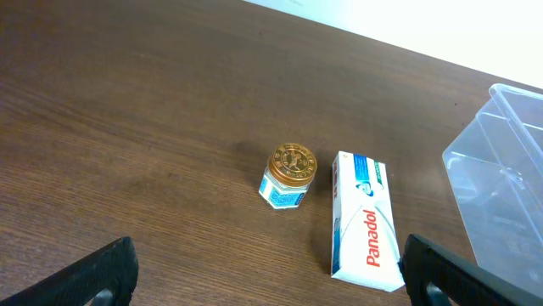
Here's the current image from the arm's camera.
Question: Is the gap between the fingertips and the white Panadol box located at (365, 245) smaller than 300 mm?
Answer: Yes

Question: how far forward along the tool axis is the round gold-coloured disc relative to the finger tips
Report lengths in mm.
Answer: Around 128 mm to go.

Question: Sideways, where's the round gold-coloured disc compared to the fingertips, in mm?
Answer: 17 mm to the right.

